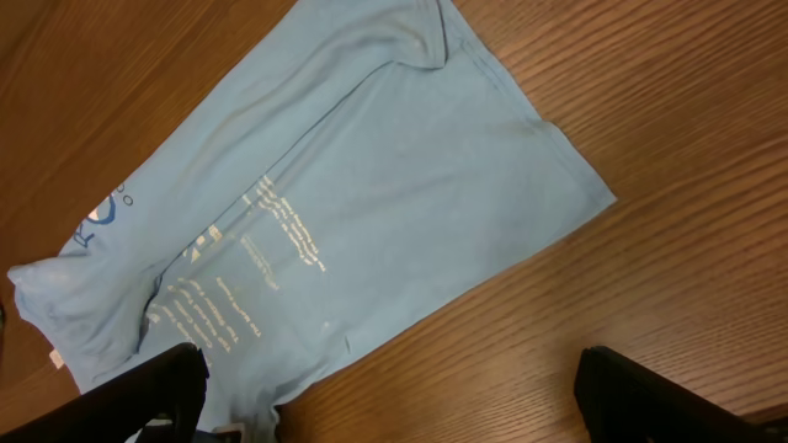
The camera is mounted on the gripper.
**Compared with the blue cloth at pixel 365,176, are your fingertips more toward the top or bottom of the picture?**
bottom

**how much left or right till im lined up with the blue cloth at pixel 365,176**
2.7cm left

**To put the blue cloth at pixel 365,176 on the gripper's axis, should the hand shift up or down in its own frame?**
down

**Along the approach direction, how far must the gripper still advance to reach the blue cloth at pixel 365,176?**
30.2cm

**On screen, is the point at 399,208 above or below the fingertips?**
above

